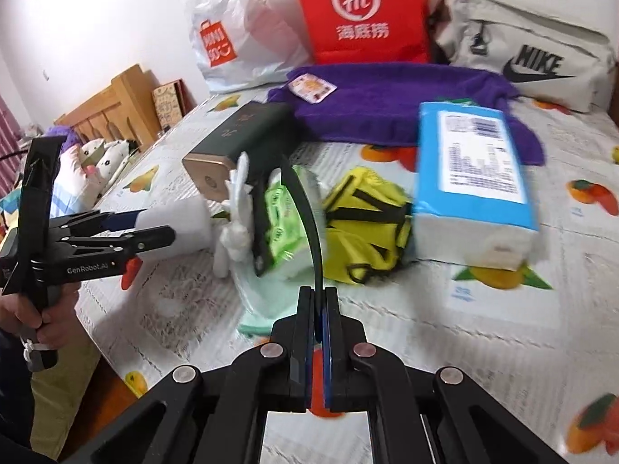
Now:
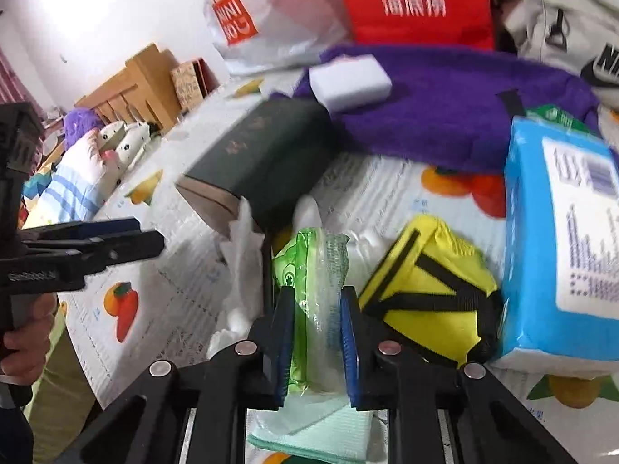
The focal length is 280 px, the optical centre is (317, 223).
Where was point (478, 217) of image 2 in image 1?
[400, 172]
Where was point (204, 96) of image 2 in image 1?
[183, 114]
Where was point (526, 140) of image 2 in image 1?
[427, 112]
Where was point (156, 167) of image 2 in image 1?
[151, 164]
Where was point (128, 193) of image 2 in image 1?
[126, 185]
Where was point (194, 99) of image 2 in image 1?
[173, 116]
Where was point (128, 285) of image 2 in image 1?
hidden
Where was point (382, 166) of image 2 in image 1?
[332, 148]
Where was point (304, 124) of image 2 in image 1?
[278, 118]
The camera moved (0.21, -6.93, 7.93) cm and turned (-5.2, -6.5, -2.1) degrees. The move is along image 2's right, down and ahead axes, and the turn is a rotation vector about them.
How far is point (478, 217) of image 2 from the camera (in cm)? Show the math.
Same point in image 1: (400, 172)
Lens distortion: too large to triangulate
Depth by eye ~ 18.3 cm
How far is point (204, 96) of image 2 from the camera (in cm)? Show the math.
Same point in image 1: (183, 114)
Lens distortion: too large to triangulate
Depth by eye ~ 77.9 cm
